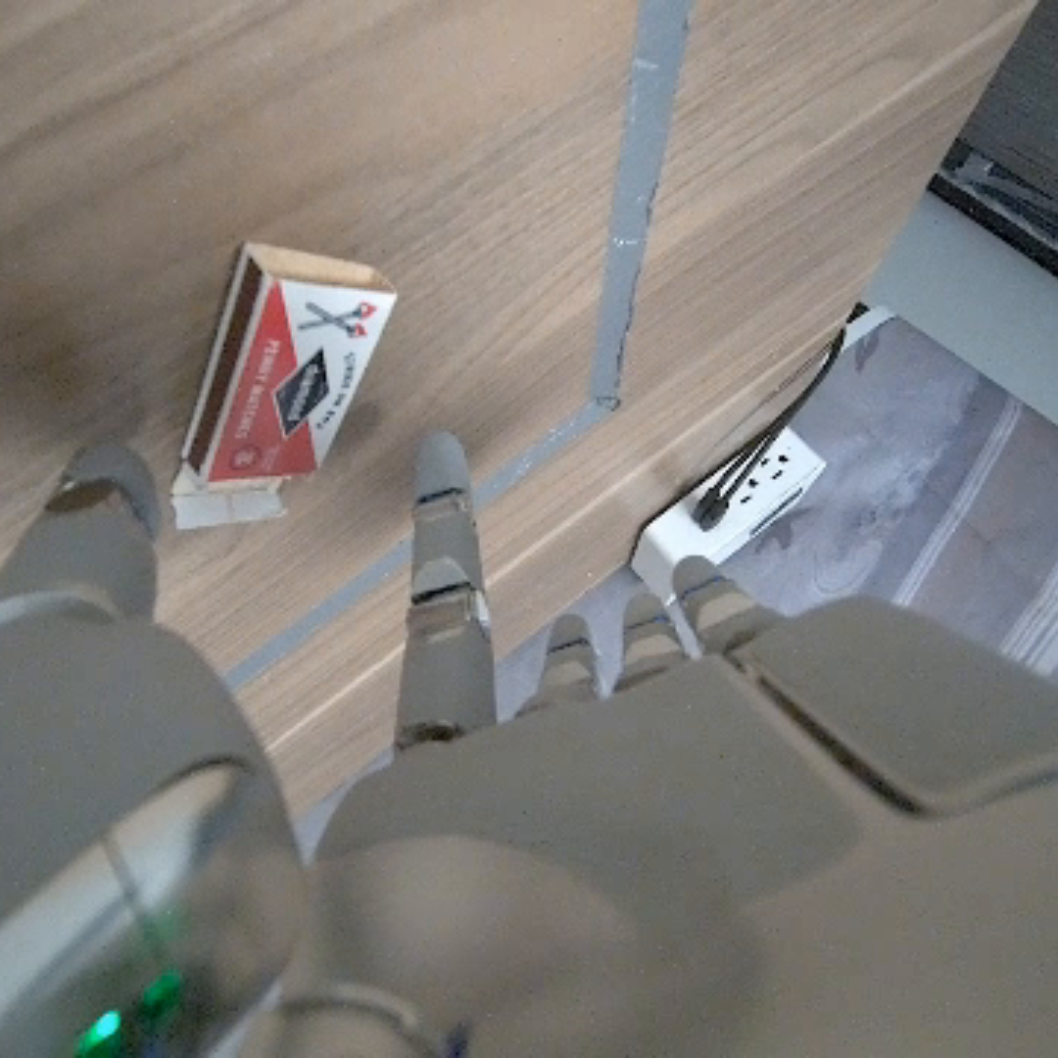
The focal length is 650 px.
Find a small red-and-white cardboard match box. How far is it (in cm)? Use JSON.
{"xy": [310, 304], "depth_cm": 14.3}
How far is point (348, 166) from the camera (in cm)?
13.9
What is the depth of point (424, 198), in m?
0.157
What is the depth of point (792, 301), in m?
0.346
